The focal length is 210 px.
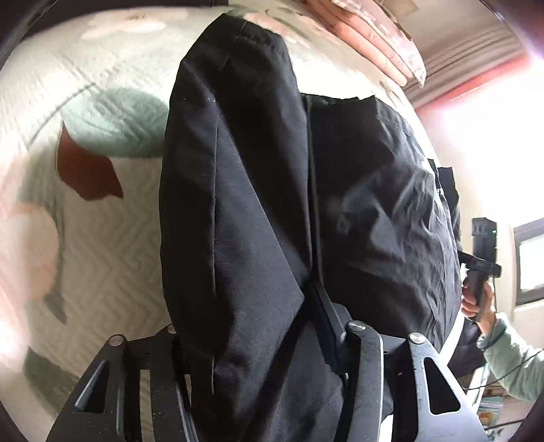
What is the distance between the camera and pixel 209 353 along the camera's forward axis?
59 millimetres

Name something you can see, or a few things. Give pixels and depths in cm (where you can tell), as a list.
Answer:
- pale green sleeve cuff (514,360)
- quilted floral bedspread (102,244): 9.7 cm

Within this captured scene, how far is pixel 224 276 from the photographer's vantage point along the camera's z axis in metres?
0.064

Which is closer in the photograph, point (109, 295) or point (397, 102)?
point (109, 295)

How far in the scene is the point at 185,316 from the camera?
6.2 cm

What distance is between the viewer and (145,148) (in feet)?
0.405

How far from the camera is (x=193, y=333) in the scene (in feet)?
0.199

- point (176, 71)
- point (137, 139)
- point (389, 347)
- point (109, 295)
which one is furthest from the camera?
point (176, 71)

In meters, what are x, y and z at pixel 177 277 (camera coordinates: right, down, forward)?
(-0.030, 0.015, 0.063)

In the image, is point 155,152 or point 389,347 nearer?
point 389,347

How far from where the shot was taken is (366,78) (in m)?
0.465

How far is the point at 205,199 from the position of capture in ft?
0.212

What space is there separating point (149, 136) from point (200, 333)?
0.141 meters

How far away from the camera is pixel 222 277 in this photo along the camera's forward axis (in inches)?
2.51

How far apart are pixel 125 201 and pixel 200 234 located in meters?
0.087

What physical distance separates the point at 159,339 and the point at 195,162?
66mm

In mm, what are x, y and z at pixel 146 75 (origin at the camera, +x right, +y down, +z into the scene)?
(-118, -150, 131)

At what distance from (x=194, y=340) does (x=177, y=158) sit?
0.207ft
